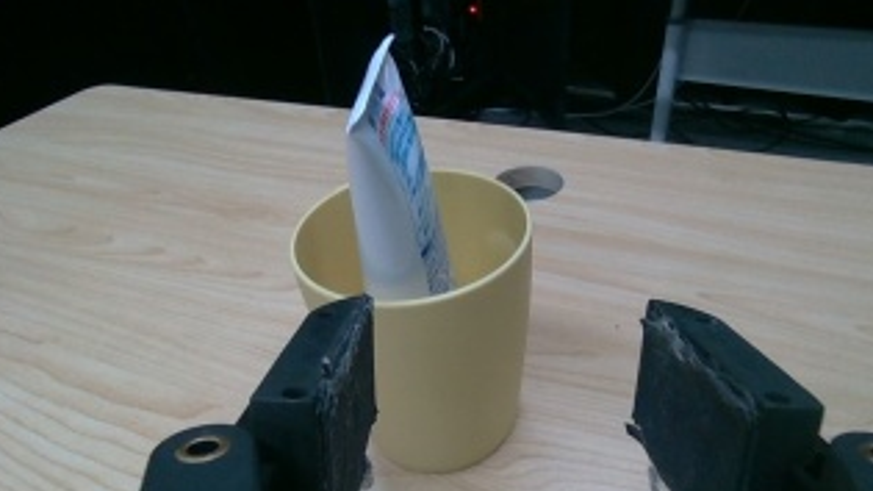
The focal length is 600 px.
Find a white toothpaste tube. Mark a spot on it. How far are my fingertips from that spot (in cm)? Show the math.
Where the fingertips would meet: pixel (506, 359), depth ~ 11.2 cm
White toothpaste tube: pixel (392, 170), depth ~ 16.2 cm
Ahead = object depth - fingertip depth = 16.2 - 11.2 = 5.0 cm
Right of the fingertips ~ -2.7 cm
Down from the fingertips ~ -4.8 cm
Straight-line distance = sqrt(ahead**2 + right**2 + down**2) = sqrt(5.0**2 + (-2.7)**2 + (-4.8)**2) = 7.4 cm
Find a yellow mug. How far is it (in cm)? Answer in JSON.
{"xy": [442, 367], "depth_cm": 20.3}
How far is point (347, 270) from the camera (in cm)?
25.0
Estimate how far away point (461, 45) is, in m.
1.81
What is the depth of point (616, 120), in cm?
183.2
